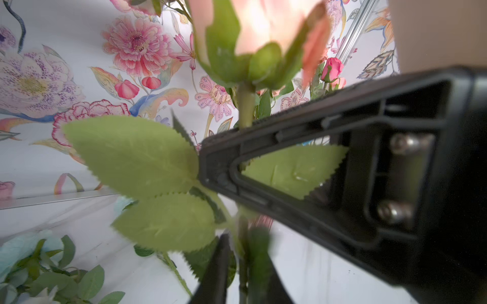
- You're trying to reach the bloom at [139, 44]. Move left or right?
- From the hand's current position, the bloom at [139, 44] is to the left.
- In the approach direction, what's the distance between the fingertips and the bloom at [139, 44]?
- The remaining forward travel before the fingers are even with the bloom at [139, 44] is 0.339 m.
